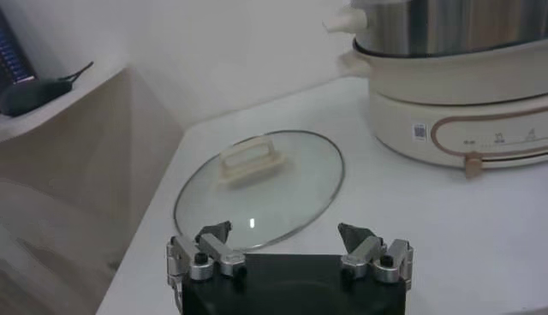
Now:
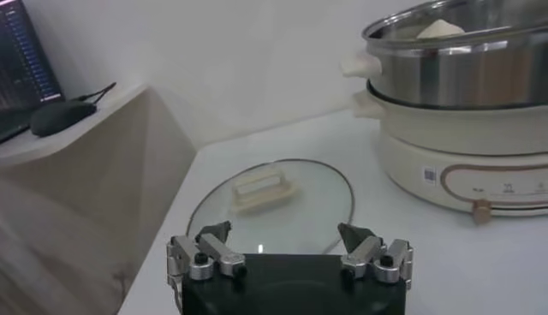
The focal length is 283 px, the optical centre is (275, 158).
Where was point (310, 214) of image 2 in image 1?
[300, 182]
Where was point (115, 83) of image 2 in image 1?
[92, 62]
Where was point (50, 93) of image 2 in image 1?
[24, 76]
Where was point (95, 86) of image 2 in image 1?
[72, 69]
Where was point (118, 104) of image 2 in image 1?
[96, 82]
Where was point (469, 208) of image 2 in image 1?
[460, 163]
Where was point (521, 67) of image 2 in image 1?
[513, 0]
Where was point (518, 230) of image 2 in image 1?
[510, 181]
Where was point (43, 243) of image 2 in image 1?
[33, 236]
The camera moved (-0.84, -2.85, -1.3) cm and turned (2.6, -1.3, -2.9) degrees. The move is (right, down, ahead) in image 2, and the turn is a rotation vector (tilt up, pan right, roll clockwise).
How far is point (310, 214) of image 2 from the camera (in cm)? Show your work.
In image 1: (300, 182)
Lens distortion: small
Corrected for the turn = (300, 182) rotated by (-2.6, 1.3, 2.9) degrees = (305, 196)
Disparity in y = 196 - 214 = -18 px
Pixels from centre = 196 - 158 = 38 px
Depth = (focal length * move down - pixels from centre * move ahead) / disparity = (283 * (-2.85) - 38 * (-1.3)) / (-18) = (-806.55 - (-49.4)) / (-18) = -757.15 / (-18) = 42.1 cm
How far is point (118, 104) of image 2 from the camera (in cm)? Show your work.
In image 1: (96, 82)
Lens distortion: small
Corrected for the turn = (96, 82) rotated by (-2.6, 1.3, 2.9) degrees = (110, 88)
Disparity in y = 88 - 104 = -16 px
Pixels from centre = 88 - 158 = -70 px
Depth = (focal length * move down - pixels from centre * move ahead) / disparity = (283 * (-2.85) - (-70) * (-1.3)) / (-16) = (-806.55 - 91) / (-16) = -897.55 / (-16) = 56.1 cm
